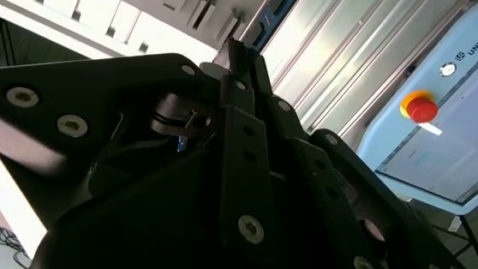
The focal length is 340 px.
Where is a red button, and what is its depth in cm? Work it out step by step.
Location: (421, 109)
Edges: (422, 97), (422, 122)
Apparent span = 122 - 97 = 25 px
Physical span ≈ 2.7 cm
Depth = focal length · physical span / apparent span = 340 · 2.7 / 25 = 36.7 cm
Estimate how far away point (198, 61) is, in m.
0.395
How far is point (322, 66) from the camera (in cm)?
39.9
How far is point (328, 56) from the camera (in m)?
0.391
